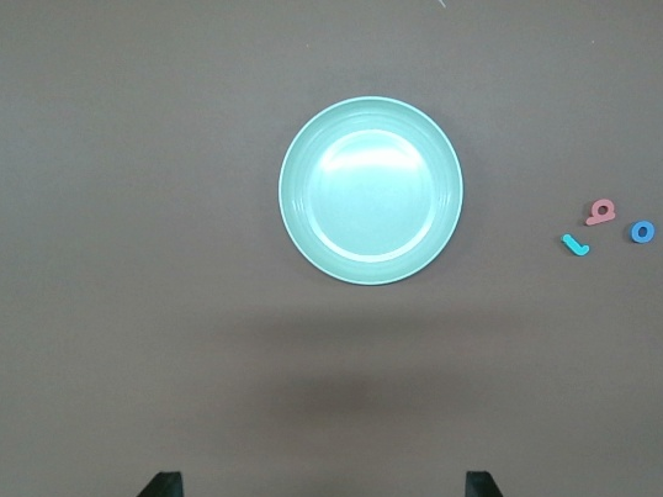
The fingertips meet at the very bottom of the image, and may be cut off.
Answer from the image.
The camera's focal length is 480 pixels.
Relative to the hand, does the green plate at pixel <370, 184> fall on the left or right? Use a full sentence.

Relative to the gripper, the green plate at pixel <370, 184> is on the right.

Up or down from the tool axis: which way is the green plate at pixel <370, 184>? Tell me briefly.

You'd move up.

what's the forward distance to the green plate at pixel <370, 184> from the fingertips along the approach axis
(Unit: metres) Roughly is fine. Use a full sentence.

Projected onto the approach axis, the distance from the fingertips to the green plate at pixel <370, 184> comes to 0.38 metres.

